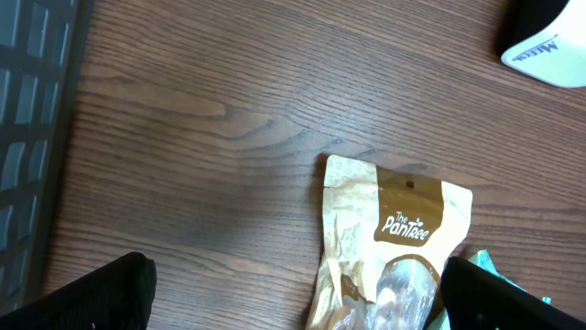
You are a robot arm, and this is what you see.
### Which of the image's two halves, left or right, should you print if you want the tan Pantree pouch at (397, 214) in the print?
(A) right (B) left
(A)

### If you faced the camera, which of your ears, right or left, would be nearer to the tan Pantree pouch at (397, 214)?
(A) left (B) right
(A)

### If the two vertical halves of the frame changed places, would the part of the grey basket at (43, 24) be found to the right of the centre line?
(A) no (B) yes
(B)

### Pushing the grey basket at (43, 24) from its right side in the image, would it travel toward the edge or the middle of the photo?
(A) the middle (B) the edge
(B)

